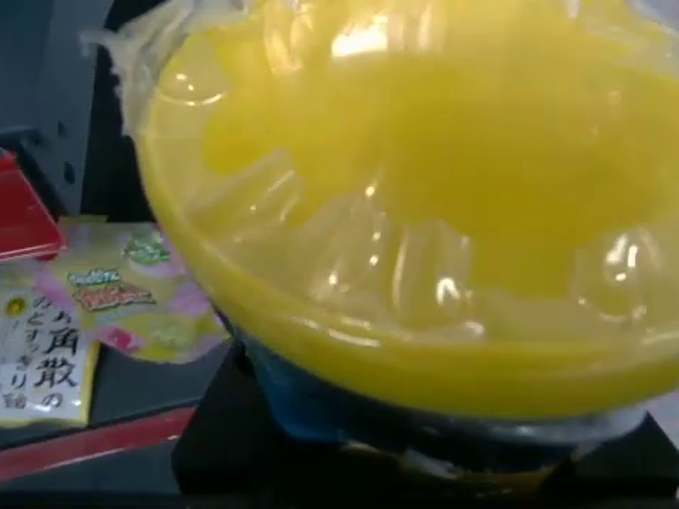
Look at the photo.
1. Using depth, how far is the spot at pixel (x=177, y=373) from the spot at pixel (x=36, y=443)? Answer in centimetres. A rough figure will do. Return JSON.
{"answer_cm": 16}
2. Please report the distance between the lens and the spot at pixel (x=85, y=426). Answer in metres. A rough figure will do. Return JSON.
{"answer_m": 0.53}
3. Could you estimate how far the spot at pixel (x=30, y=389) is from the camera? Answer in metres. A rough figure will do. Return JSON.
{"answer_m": 0.53}
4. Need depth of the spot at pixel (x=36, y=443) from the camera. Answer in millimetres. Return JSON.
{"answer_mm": 522}
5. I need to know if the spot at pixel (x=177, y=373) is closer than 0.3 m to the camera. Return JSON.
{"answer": false}
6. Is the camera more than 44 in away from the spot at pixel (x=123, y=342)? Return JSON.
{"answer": false}
